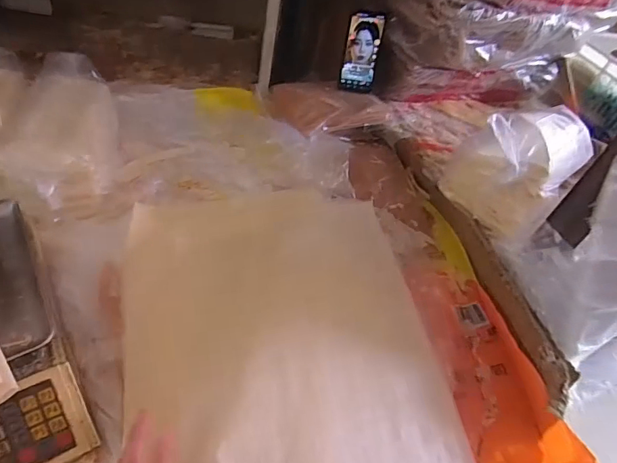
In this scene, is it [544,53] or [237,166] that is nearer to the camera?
[237,166]

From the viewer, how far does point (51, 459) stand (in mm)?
389

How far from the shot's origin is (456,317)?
0.665m

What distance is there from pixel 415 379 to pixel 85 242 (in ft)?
1.583

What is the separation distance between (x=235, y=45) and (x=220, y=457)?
1.060 meters

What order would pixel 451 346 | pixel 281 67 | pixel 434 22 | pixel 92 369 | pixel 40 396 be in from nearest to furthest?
pixel 40 396
pixel 92 369
pixel 451 346
pixel 434 22
pixel 281 67

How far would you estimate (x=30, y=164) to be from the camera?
1.770 ft

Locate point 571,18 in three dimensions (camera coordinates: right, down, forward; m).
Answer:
(0.520, -0.428, 0.959)

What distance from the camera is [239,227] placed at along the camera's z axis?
0.650m

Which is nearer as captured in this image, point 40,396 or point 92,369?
point 40,396

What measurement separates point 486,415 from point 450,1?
699mm

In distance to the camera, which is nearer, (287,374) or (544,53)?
(287,374)

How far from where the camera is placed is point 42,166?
54.6 cm

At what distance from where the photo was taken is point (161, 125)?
2.636 ft

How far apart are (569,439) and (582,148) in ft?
1.480

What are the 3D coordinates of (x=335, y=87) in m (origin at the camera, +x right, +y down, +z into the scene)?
(0.053, -0.312, 0.954)

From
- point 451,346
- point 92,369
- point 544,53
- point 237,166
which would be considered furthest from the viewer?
point 544,53

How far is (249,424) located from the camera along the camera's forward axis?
1.296 feet

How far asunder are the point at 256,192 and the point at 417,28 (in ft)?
1.543

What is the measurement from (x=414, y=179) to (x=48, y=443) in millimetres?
725

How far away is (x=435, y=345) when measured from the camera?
2.034 feet

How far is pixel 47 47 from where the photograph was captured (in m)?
1.205

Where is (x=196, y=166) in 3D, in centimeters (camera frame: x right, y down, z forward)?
(-20.4, -11.5, 74.4)
